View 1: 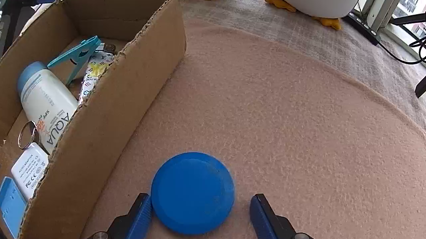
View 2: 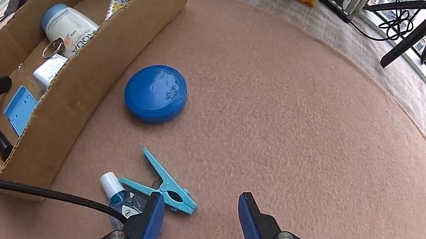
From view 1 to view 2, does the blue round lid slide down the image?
No.
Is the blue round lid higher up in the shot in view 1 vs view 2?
No.
